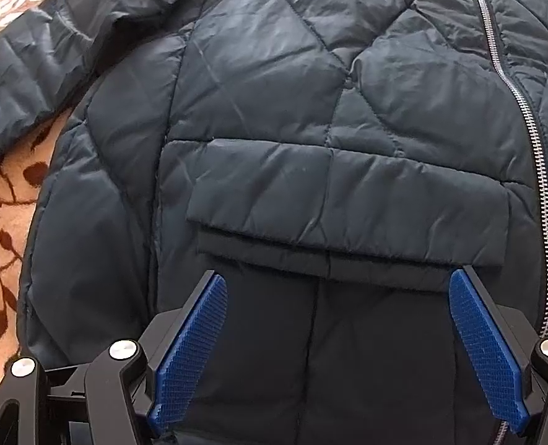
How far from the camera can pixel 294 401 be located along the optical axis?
0.167m

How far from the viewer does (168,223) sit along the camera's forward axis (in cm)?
17.6

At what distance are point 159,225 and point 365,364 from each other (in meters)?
0.116

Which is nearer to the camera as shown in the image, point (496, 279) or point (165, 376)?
point (165, 376)

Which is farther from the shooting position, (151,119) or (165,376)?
(151,119)

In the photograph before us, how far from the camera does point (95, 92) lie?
0.201m

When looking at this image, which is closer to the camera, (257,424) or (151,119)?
(257,424)

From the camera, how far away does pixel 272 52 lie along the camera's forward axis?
0.196 m

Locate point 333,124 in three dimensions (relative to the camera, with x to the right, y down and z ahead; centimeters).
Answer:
(2.8, -4.8, 17.9)

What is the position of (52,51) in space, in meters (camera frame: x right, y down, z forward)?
(-0.174, -0.120, 0.230)

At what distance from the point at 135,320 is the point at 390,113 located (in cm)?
16.5

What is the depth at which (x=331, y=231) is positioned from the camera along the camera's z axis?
15.8 cm

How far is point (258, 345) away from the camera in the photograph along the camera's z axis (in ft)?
0.547

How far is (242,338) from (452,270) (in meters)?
0.099

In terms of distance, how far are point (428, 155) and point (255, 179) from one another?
8.2 centimetres

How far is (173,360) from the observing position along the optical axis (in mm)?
80

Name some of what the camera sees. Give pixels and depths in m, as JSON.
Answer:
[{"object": "dark teal quilted jacket", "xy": [343, 108], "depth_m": 0.182}]

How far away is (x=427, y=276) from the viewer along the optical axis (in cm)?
15.4
